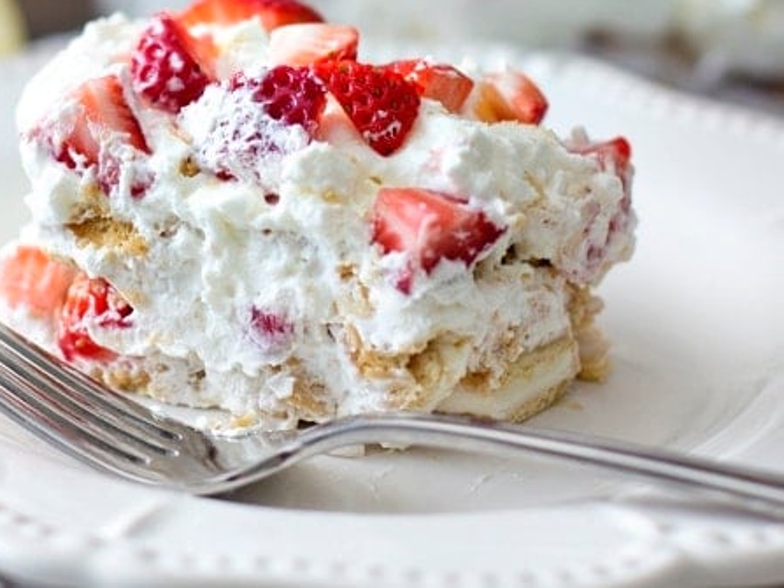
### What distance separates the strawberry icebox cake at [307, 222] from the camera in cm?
35.4 centimeters, roughly.

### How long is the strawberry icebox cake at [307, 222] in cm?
I make the strawberry icebox cake at [307, 222] about 8.3 centimeters.

